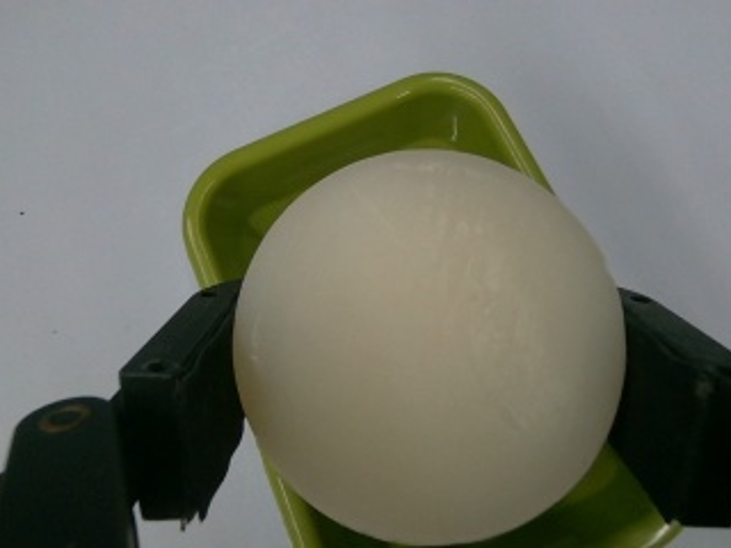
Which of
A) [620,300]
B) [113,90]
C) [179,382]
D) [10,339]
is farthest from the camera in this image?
[113,90]

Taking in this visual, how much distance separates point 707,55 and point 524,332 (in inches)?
6.46

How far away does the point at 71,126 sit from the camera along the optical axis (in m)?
0.185

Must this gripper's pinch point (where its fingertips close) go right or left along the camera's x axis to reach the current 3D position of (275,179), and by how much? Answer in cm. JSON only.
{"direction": "left", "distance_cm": 3.5}

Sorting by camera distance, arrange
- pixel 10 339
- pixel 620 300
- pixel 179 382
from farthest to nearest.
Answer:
pixel 10 339
pixel 620 300
pixel 179 382

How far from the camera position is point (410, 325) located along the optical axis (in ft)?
0.228

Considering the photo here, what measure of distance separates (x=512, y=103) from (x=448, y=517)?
14.5 cm

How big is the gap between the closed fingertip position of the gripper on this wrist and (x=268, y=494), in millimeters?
77

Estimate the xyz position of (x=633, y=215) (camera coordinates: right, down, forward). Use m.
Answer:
(0.087, -0.019, 0.160)

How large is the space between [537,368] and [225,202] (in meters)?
0.098

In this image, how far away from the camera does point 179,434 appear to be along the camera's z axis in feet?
0.213

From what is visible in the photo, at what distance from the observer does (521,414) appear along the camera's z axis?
7.0 centimetres

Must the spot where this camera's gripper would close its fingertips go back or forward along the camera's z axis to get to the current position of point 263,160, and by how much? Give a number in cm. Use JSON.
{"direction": "forward", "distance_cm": 2.2}

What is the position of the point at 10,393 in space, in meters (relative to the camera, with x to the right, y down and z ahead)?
(-0.115, 0.039, 0.160)

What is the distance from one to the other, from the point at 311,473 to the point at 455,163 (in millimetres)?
51

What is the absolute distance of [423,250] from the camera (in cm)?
7.0

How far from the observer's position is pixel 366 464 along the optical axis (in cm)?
7.1

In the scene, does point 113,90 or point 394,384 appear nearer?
point 394,384

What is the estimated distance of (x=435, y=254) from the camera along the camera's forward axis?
70 millimetres

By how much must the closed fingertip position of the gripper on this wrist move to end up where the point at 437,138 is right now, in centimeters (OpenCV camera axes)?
(1.3, -4.8, 3.8)

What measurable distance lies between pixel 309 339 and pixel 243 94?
0.139m

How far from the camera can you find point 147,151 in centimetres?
17.9

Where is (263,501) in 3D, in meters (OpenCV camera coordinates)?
(-0.030, 0.067, 0.146)

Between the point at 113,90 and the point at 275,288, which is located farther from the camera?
the point at 113,90

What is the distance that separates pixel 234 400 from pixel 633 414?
0.065 metres

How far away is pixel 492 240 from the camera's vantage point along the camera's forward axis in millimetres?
70

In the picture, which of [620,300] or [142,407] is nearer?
[142,407]
